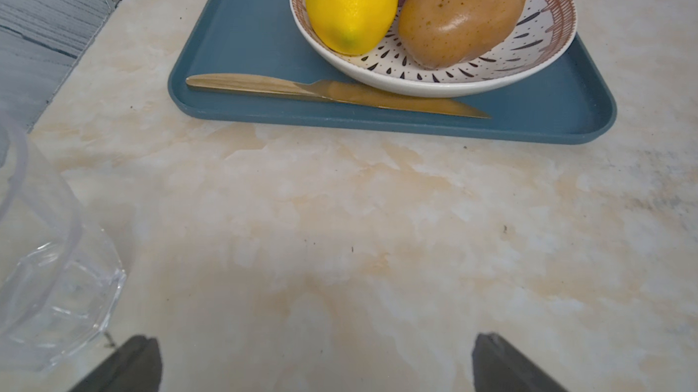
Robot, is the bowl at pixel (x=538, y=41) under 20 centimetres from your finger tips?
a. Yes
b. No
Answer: b
